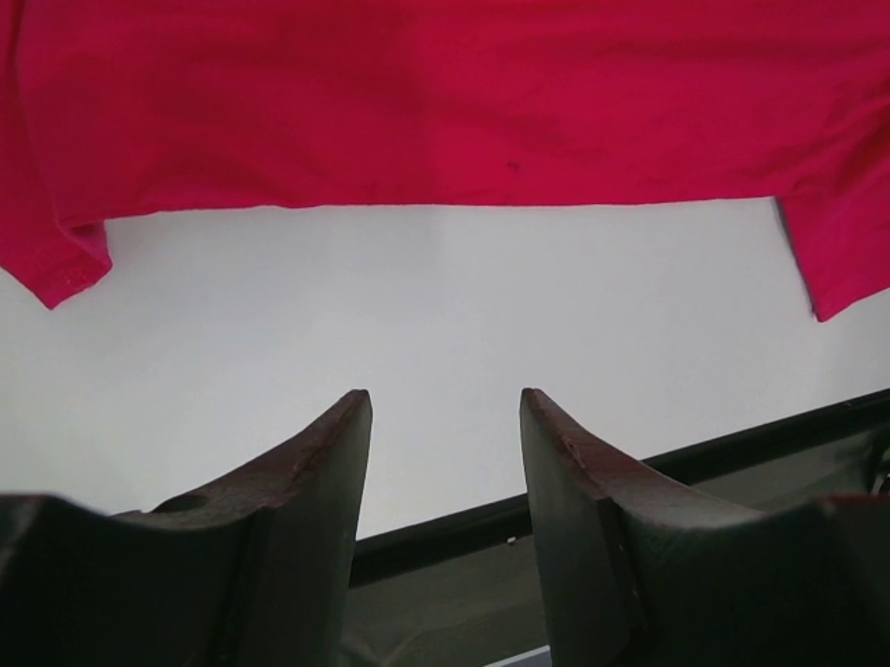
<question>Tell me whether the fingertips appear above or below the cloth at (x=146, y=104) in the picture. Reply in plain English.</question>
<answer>In the picture, the fingertips are below the cloth at (x=146, y=104).</answer>
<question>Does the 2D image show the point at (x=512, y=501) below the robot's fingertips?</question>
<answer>Yes.</answer>
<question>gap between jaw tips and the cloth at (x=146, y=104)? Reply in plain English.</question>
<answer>Roughly 0.157 m.</answer>
